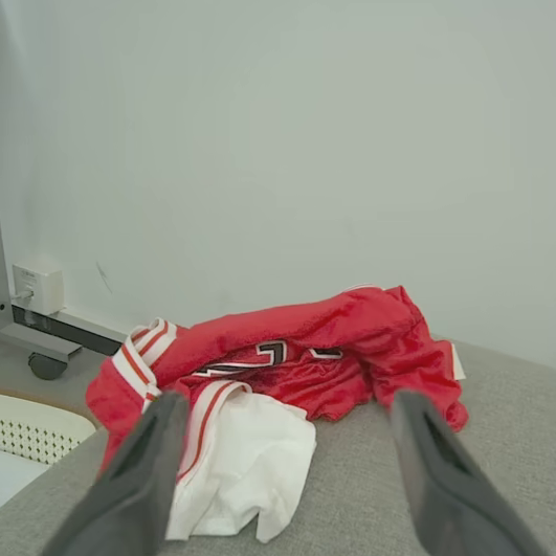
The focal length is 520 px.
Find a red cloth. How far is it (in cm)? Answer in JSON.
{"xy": [330, 352], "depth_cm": 34.7}
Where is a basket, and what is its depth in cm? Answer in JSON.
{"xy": [4, 420], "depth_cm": 67.7}
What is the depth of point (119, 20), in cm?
77.0
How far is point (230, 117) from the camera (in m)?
0.76
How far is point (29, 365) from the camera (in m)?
0.93
